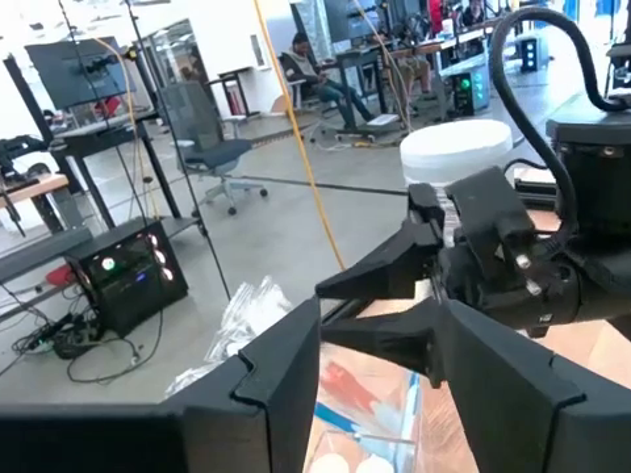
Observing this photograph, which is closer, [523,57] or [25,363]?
[25,363]

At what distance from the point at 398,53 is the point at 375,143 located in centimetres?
93.5

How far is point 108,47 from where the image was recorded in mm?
2661

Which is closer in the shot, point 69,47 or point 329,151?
point 69,47

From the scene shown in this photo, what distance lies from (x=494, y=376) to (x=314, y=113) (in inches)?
214.96

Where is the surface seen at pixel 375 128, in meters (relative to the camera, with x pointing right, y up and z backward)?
(0.634, 1.141, -4.463)

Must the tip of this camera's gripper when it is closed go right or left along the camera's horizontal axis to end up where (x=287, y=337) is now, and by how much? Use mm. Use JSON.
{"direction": "left", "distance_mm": 22}

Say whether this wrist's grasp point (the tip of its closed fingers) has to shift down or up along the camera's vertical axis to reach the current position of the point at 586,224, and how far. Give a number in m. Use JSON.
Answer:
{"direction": "up", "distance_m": 0.027}

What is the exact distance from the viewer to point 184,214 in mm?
3523

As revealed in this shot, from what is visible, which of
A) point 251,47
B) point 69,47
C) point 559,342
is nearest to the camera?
point 559,342

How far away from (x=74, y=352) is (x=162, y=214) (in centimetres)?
142.6

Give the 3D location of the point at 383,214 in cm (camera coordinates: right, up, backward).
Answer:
(46.1, 14.7, -286.9)

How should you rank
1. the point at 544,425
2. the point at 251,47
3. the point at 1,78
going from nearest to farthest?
the point at 544,425, the point at 1,78, the point at 251,47

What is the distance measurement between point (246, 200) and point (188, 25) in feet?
9.697

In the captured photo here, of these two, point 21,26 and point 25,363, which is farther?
point 21,26

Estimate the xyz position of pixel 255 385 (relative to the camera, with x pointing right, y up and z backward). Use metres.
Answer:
(-0.009, -0.022, -0.064)

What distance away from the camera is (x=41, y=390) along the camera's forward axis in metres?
2.039

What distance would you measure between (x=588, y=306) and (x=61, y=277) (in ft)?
8.752

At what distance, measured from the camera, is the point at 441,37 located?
4.414m

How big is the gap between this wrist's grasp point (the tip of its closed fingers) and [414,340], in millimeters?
140

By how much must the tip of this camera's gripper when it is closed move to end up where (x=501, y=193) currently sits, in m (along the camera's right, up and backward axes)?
(0.081, 0.043, -0.109)

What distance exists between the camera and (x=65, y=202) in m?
2.473

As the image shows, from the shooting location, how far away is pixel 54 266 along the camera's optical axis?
98.64 inches

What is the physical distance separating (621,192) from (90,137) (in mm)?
3068

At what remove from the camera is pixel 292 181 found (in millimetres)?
3929

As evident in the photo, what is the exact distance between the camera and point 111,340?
227.9cm

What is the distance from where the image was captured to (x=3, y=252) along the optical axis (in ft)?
7.894
